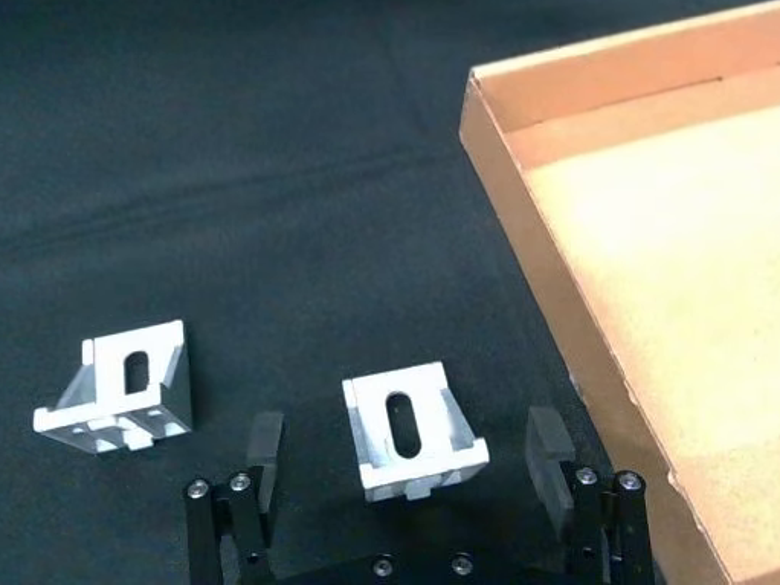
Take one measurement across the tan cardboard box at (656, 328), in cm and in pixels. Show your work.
Actual size ~ 19.3 cm
Endpoints: (656, 28), (656, 552)
Size in pixels = 552 - 28 = 524 px
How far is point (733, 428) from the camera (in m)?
0.203
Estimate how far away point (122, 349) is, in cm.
21.1
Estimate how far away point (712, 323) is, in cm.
22.2
